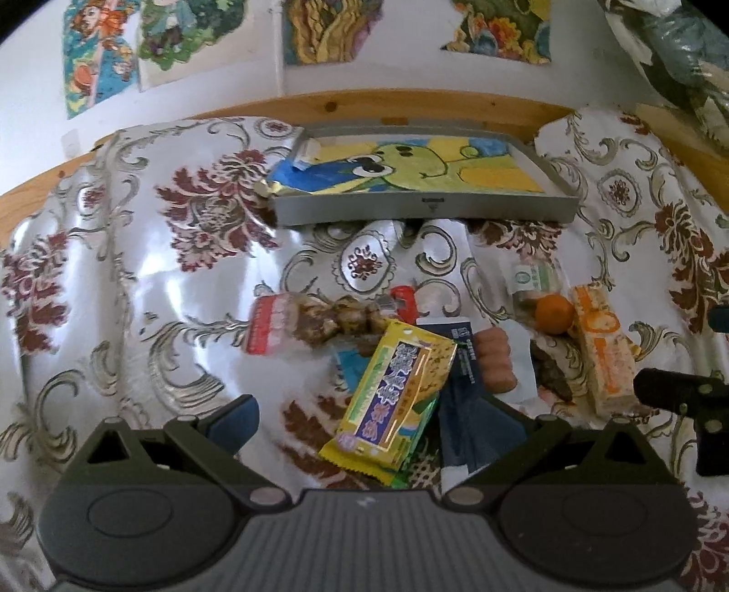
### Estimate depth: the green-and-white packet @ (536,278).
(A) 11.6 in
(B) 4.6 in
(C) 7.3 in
A

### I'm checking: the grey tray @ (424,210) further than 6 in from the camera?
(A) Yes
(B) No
A

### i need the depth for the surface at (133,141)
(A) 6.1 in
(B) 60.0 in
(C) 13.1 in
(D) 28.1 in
C

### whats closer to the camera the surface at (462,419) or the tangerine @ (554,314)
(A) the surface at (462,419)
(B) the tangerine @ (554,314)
A

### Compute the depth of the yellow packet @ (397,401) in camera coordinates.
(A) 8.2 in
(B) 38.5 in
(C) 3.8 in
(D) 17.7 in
A

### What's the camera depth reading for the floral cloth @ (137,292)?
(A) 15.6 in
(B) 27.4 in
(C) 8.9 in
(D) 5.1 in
C

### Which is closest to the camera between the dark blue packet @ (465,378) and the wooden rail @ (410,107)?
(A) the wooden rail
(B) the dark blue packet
B

